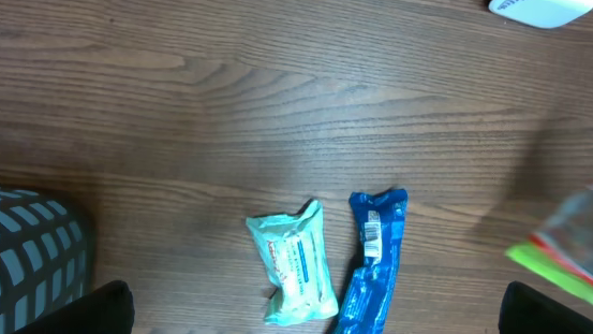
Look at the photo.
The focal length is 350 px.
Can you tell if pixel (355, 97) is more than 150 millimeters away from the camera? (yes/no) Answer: yes
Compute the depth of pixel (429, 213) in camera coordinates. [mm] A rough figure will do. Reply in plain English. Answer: Pixel (429, 213) sits about 389 millimeters away.
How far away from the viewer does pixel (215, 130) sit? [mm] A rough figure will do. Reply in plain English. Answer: That's 358 millimeters.
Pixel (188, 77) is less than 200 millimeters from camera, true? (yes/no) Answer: no
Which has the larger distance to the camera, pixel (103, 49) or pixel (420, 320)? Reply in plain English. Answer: That's pixel (420, 320).
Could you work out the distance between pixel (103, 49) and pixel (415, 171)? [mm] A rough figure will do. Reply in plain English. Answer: It's about 339 millimeters.
